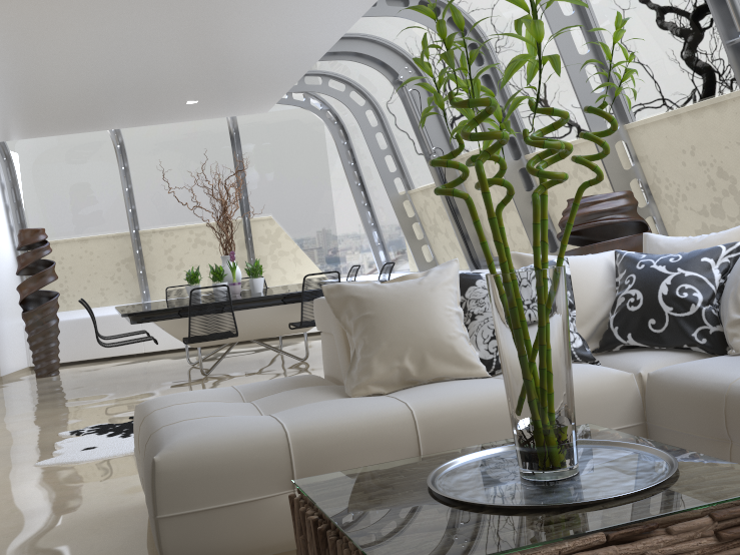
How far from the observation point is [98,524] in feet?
12.8

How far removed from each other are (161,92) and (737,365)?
23.1ft

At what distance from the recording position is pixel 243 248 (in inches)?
492

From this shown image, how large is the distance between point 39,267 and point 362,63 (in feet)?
16.5

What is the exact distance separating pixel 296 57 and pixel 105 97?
2.14 m

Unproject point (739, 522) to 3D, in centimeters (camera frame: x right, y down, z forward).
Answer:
(78, 52, 191)

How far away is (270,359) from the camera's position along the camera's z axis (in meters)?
9.88

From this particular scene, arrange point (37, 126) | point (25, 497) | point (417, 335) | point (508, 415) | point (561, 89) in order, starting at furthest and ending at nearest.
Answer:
point (37, 126) → point (561, 89) → point (25, 497) → point (417, 335) → point (508, 415)

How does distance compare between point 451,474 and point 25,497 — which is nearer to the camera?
point 451,474

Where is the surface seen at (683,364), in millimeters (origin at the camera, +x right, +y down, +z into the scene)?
(1171, 323, 3343)

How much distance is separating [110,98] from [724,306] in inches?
277

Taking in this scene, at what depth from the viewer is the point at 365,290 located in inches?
147

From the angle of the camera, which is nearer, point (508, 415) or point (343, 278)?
point (508, 415)

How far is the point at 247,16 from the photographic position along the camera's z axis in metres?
6.57

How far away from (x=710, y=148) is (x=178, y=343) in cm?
825

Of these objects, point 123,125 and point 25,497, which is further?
point 123,125

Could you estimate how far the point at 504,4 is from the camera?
281 inches

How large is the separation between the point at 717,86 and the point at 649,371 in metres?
2.73

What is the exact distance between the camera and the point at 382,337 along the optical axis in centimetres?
358

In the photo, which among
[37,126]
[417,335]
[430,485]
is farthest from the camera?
[37,126]

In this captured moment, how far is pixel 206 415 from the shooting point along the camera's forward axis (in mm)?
3434

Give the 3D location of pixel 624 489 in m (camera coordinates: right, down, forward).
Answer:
(0.58, 0.48, 2.06)

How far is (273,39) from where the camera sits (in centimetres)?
734
